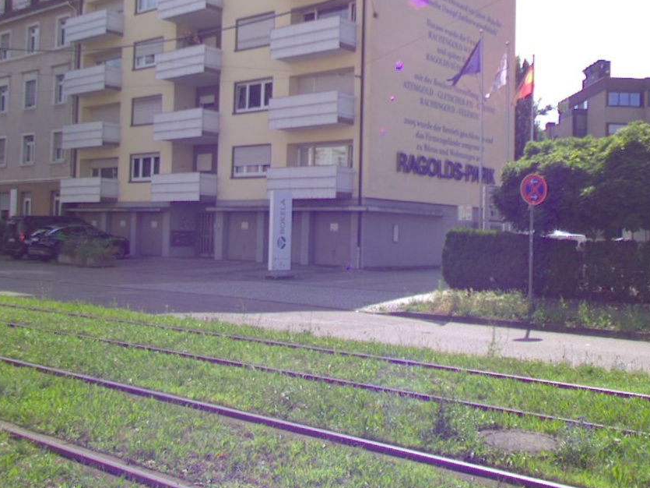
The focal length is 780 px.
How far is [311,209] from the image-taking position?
31.5 meters

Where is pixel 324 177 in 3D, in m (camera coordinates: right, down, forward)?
(-0.01, -2.50, 29.82)

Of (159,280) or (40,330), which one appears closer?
(40,330)

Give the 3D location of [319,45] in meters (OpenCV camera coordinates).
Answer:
(-0.21, -7.55, 30.01)

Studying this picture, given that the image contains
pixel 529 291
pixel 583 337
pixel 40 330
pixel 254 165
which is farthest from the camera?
pixel 254 165

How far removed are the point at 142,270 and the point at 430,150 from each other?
508 inches

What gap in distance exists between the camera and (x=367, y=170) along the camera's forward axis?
2979cm

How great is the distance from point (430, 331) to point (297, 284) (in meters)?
11.7

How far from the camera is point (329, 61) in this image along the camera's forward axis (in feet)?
102

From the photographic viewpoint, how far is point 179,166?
37961 millimetres

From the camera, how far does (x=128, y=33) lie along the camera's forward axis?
39995mm

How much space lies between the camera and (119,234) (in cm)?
4071

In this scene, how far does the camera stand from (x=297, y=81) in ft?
108

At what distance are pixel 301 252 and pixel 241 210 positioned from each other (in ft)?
12.9

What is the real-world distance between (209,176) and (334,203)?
10104 mm

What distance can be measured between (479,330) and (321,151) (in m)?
19.1

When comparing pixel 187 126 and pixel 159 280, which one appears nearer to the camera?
pixel 159 280

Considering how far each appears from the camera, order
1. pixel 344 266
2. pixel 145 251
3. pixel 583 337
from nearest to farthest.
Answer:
pixel 583 337, pixel 344 266, pixel 145 251

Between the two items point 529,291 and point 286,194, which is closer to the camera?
point 529,291

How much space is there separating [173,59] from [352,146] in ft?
35.8

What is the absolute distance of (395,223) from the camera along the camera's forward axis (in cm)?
3146

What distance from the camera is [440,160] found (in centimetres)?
3363

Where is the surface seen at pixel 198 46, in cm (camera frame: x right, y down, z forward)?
(-624, -947, 3806)
